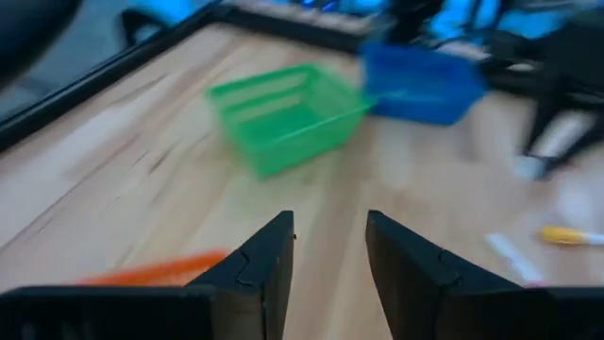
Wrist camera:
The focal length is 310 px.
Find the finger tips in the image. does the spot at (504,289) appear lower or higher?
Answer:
Lower.
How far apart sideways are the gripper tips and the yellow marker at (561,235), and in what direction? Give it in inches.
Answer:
9.4 in right.
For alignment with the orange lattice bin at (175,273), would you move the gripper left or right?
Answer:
Left.
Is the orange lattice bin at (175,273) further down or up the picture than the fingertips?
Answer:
Down.
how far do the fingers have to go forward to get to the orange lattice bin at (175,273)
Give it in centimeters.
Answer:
Approximately 5.8 cm.
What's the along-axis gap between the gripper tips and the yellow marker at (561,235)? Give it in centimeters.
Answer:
Approximately 16.0 cm.
